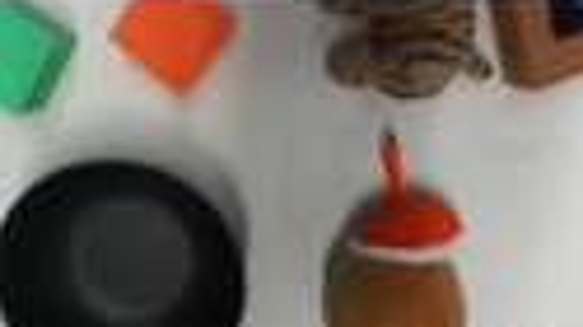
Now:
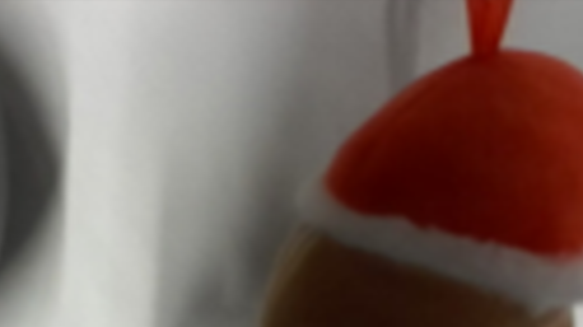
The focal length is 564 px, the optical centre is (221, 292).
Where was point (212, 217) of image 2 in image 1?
[306, 278]
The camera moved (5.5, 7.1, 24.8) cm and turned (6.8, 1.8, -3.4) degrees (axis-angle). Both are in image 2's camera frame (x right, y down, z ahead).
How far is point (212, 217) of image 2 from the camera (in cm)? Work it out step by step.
In image 1: (306, 278)
Lens distortion: small
With the camera's turn undone = (306, 278) rotated by (-6.8, -1.8, 3.4) degrees = (287, 350)
Parallax in y = 350 − 217 = 133 px
Pixels from centre = 350 − 292 = 58 px
Depth = (focal length × move down − pixels from centre × move ahead) ÷ parallax = (564 × 7.1 − 58 × 24.8) ÷ 133 = (4004.4 − 1438.4) ÷ 133 = 2566 ÷ 133 = 19.3 cm
